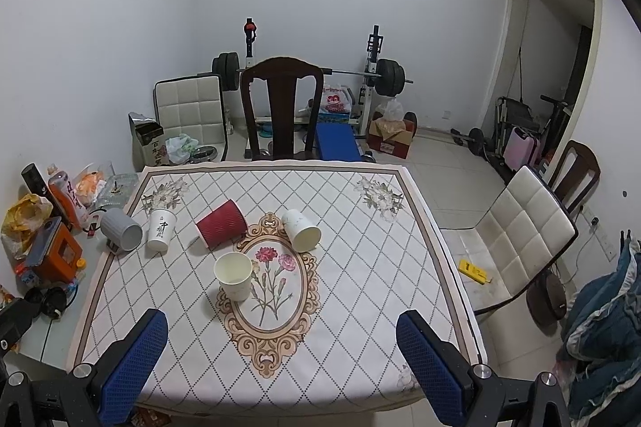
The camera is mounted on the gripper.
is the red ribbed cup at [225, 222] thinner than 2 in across nope
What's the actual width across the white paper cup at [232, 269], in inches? 2.7 in
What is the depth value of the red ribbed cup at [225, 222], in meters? 0.610 m
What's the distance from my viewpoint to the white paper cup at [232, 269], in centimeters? 51.5 cm
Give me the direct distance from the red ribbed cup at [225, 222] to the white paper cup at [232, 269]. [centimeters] 13.6 cm
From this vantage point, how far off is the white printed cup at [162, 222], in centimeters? 61.9 cm
